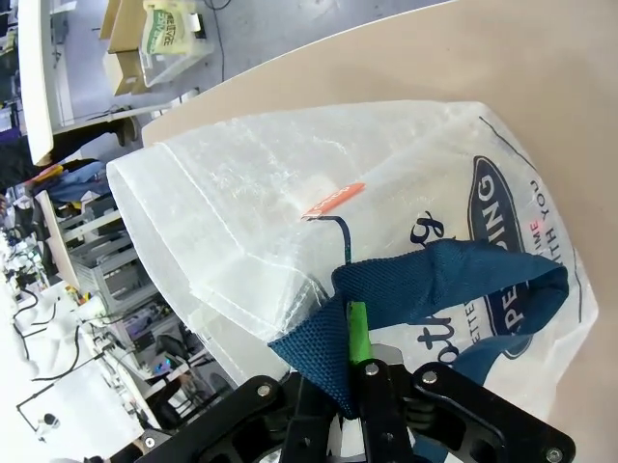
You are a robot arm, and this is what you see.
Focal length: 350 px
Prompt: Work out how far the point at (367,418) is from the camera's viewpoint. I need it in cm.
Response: 7.9 cm

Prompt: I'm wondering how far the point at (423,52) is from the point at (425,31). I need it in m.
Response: 0.023 m

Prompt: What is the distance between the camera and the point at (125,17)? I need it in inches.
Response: 57.0 in

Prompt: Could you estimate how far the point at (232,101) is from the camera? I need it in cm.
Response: 48.0 cm

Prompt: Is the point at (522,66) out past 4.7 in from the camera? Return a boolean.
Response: True

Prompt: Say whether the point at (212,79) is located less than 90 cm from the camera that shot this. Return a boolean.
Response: False

